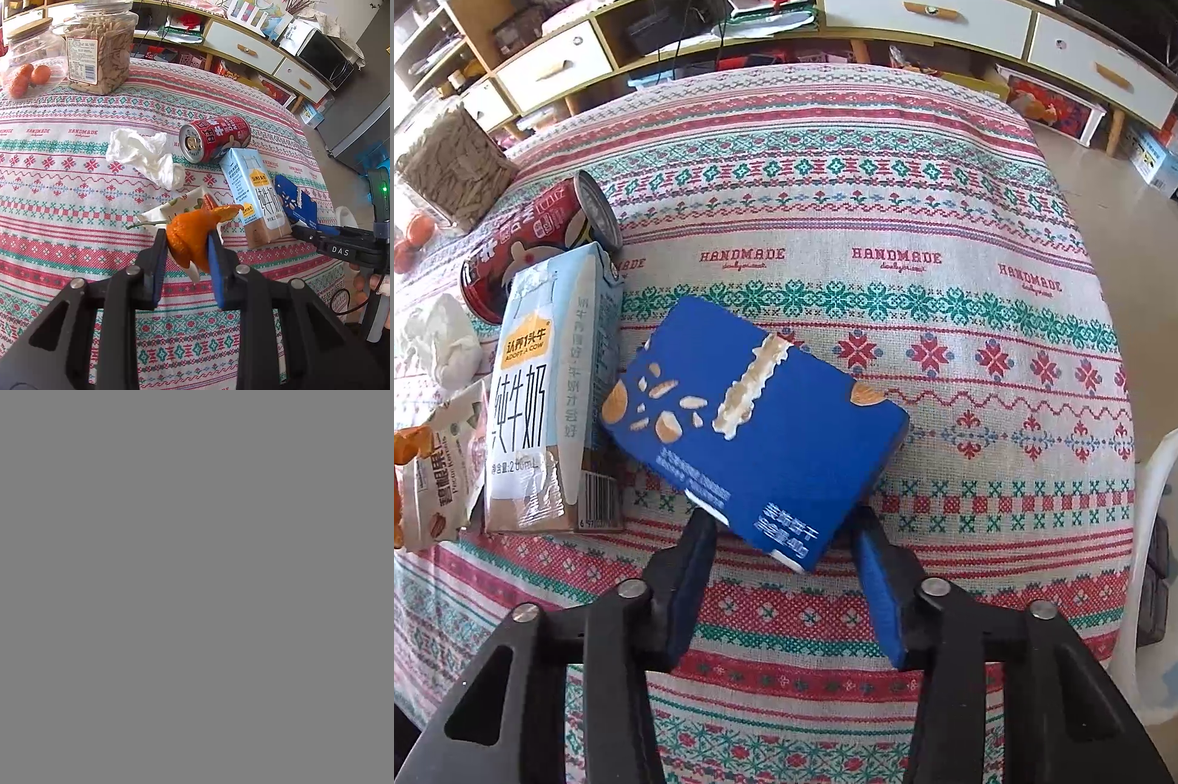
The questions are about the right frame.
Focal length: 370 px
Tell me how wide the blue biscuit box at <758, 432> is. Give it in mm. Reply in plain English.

In reality, the blue biscuit box at <758, 432> is 57 mm wide.

